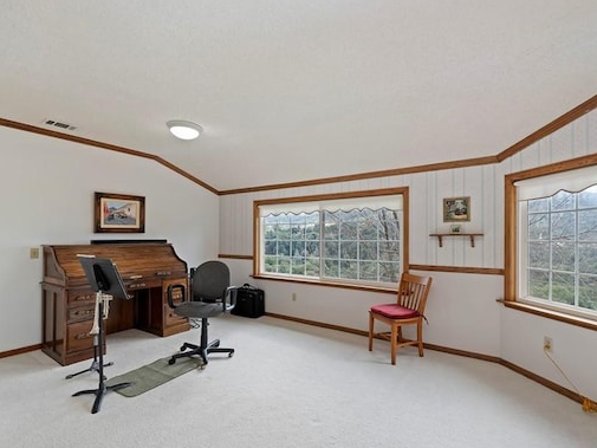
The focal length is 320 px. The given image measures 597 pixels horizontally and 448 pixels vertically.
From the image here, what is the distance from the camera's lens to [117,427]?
2.10 meters

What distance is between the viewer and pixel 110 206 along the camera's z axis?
4203 mm

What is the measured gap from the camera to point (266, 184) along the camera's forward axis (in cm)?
510

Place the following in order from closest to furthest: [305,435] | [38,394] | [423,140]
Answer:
[305,435]
[38,394]
[423,140]

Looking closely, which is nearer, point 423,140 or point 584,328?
point 584,328

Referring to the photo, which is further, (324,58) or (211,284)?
(211,284)

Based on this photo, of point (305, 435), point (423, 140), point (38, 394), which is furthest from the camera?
point (423, 140)

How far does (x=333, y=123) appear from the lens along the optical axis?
3133 mm

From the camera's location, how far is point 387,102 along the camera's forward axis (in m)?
2.67

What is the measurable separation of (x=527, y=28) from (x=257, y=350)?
3.45 meters

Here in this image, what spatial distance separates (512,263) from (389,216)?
4.77 ft

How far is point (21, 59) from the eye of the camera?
7.55ft

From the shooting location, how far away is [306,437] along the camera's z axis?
1.98 metres

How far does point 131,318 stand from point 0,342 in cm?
129

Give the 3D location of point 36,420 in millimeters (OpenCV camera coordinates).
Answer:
(-1781, 1337, 2188)

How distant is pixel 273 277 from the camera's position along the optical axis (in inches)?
199

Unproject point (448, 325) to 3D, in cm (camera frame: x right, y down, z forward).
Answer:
(166, 113, 347)

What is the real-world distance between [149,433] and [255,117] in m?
2.67

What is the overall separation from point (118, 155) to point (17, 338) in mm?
2368

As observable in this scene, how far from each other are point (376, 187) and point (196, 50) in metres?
2.63

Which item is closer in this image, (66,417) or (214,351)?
(66,417)

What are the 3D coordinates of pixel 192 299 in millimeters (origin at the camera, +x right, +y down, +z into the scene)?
(-1482, 1064, 4492)

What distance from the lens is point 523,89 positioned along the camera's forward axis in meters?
2.28
